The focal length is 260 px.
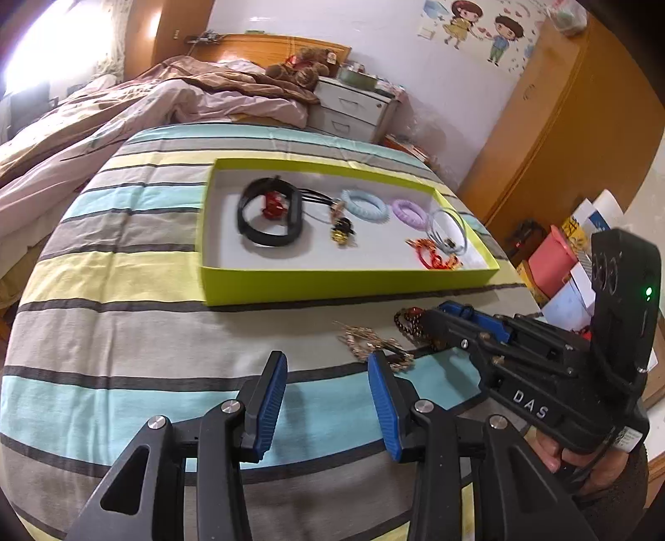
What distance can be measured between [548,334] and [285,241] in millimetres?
212

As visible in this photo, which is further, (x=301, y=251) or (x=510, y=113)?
(x=510, y=113)

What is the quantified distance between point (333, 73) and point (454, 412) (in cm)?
165.8

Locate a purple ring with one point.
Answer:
(409, 212)

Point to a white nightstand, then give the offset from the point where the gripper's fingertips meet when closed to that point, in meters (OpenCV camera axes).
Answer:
(353, 108), offset (0.121, -0.968, 0.933)

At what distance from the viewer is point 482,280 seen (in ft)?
0.784

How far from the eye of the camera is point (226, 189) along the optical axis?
0.227 meters

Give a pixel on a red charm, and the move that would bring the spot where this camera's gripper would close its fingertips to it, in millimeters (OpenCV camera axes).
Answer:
(434, 255), offset (107, -71, 112)

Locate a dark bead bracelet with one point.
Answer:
(409, 321)

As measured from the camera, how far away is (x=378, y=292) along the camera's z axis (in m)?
0.192

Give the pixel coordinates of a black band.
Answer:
(270, 212)

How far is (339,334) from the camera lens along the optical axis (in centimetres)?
16.8

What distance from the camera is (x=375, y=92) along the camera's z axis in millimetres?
1019

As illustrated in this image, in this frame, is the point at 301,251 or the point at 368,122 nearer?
the point at 301,251

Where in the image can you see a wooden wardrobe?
[561,145]

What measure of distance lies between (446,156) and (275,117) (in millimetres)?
1152

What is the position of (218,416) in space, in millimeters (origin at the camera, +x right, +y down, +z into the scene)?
(-36, 41, 71)

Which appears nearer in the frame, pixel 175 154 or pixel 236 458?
pixel 236 458

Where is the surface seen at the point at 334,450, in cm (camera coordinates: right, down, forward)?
(0.2, 8.5, 11.7)

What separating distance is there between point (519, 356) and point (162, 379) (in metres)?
0.192

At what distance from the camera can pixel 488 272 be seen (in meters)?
0.226

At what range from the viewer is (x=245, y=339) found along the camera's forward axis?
0.476ft

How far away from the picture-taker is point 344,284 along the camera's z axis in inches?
6.64
